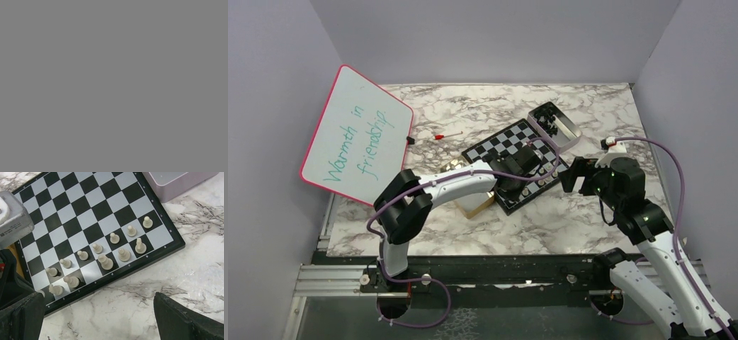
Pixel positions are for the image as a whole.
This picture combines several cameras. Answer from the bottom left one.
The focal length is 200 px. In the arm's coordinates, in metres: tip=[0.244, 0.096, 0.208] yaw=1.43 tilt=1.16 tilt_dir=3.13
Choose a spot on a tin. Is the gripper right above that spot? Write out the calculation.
Tin: at (186, 178)
Spot straight below the gripper: (136, 312)
Offset right in the picture ≈ 0.094 m
Offset up in the picture ≈ 0.197 m
Picture right, in the arm's axes = (cos(yaw), sin(yaw)) = (cos(1.43), sin(1.43)) = (0.140, 0.990)
Picture up, in the arm's axes = (-sin(yaw), cos(yaw)) = (-0.990, 0.140)
Move = offset right · picture right + offset up · picture up = 0.094 · (0.140, 0.990) + 0.197 · (-0.990, 0.140) = (-0.182, 0.121) m
New position = tip + move = (0.244, 0.096) + (-0.182, 0.121) = (0.062, 0.217) m
Distance to move = √((-0.182)² + 0.121²) = 0.219 m
Lined up (within 0.02 m)? 0.219 ≥ 0.02, so no
